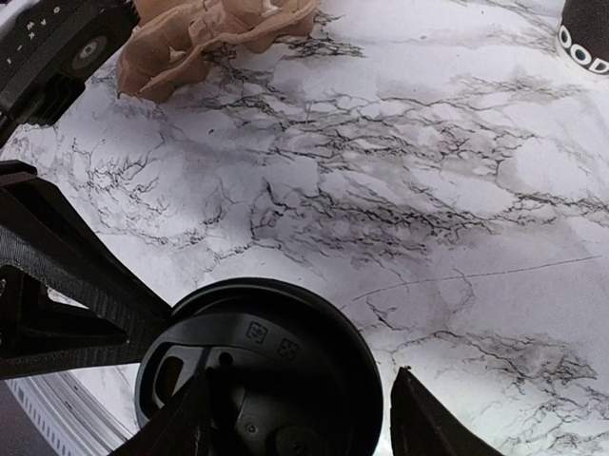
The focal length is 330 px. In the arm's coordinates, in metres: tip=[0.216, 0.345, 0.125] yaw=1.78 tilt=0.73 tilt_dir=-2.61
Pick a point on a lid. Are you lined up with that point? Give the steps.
Lid: at (295, 362)
Spot straight below the gripper: (300, 391)
Gap right in the picture ≈ 0.002 m
Gap up in the picture ≈ 0.012 m
Picture right, in the arm's axes = (cos(yaw), sin(yaw)) = (cos(1.78), sin(1.78)) = (-0.208, 0.978)
Picture up, in the arm's axes = (-sin(yaw), cos(yaw)) = (-0.978, -0.208)
Move = gap right × picture right + gap up × picture up = 0.002 × (-0.208, 0.978) + 0.012 × (-0.978, -0.208) = (-0.012, -0.001) m
Target = tip + move = (0.216, 0.345) + (-0.012, -0.001) = (0.204, 0.344) m
Length of the move = √((-0.012)² + (-0.001)²) = 0.012 m
Lined up (within 0.02 m)? 0.012 < 0.02, so yes
